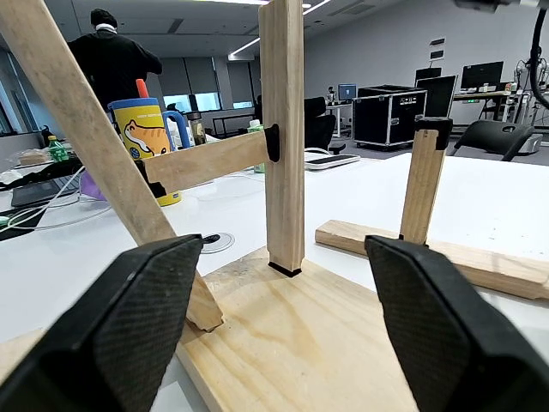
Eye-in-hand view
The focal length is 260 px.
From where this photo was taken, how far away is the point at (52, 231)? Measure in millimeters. ~493 millimetres.
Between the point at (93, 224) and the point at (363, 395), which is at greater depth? The point at (93, 224).
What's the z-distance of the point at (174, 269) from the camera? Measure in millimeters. ~77 millimetres.
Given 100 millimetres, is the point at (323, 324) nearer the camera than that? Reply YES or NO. NO.
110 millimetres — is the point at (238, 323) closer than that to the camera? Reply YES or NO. NO.
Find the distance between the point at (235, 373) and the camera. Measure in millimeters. ~155 millimetres.
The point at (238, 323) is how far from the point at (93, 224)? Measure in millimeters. ~459 millimetres.
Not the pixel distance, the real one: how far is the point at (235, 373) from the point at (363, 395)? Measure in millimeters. ~73 millimetres.
